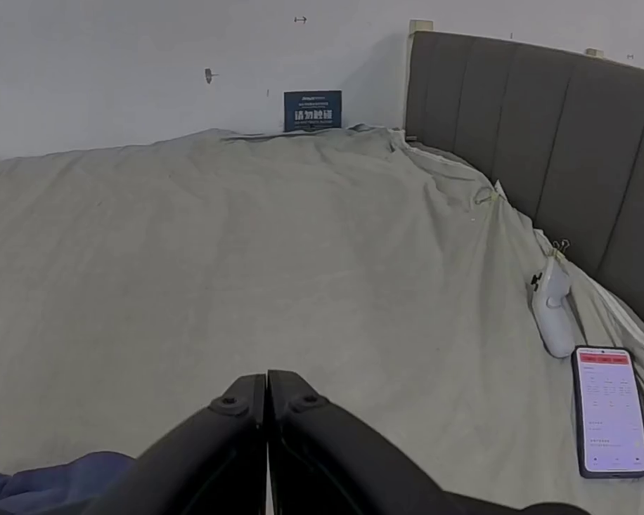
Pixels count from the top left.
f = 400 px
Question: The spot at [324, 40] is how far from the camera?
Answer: 103.9 cm.

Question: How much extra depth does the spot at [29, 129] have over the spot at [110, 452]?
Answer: 68.9 cm.

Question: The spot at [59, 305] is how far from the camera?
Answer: 43.6 cm.

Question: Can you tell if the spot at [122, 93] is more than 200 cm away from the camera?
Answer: Nope.

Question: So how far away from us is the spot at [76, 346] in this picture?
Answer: 38.9 cm.

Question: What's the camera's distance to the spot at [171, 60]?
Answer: 97.5 cm.

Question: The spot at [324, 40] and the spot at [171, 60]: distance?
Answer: 45.0 cm.

